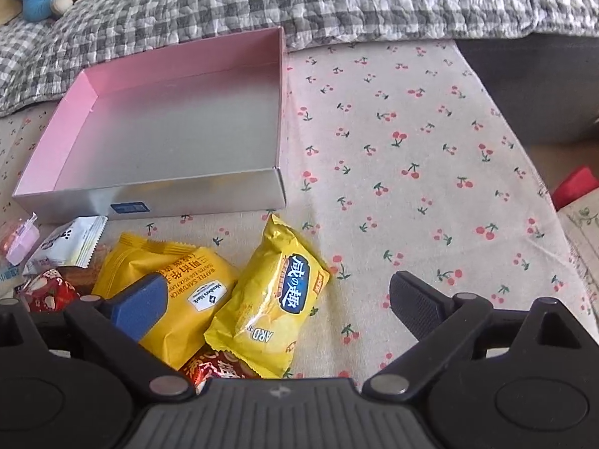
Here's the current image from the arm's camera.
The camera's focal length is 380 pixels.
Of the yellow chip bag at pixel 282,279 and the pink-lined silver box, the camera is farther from the pink-lined silver box.
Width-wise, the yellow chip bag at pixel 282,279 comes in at 4.5 cm.
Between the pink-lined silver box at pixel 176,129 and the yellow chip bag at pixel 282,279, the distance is 21.8 cm.
